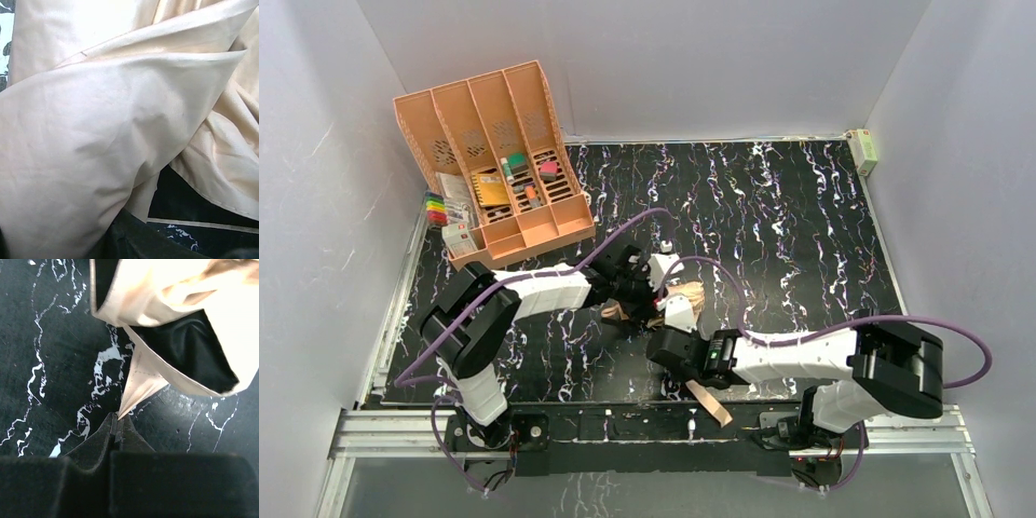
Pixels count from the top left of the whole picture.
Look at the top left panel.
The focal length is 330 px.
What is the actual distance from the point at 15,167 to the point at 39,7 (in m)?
0.04

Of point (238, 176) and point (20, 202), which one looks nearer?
point (20, 202)

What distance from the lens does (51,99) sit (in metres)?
0.09

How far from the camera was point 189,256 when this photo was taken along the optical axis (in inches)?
3.05

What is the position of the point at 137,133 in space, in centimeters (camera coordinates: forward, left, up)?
(9.9, -0.2, -0.1)

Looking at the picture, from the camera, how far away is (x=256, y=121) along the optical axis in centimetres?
12.2

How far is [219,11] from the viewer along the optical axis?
0.11 meters

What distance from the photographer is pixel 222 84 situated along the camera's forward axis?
116mm

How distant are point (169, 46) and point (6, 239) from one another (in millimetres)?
73

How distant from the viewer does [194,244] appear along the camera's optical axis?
0.565ft

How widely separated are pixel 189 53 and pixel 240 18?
21 millimetres

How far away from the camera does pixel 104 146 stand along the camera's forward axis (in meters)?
0.09

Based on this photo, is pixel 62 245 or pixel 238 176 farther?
pixel 238 176

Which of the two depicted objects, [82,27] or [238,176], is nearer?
[82,27]

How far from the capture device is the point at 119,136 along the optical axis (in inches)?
3.69

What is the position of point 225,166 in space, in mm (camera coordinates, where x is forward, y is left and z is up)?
(121, -32, -13)

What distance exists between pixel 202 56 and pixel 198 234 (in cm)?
9.9

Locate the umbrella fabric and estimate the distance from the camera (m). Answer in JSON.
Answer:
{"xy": [86, 142], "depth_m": 0.088}
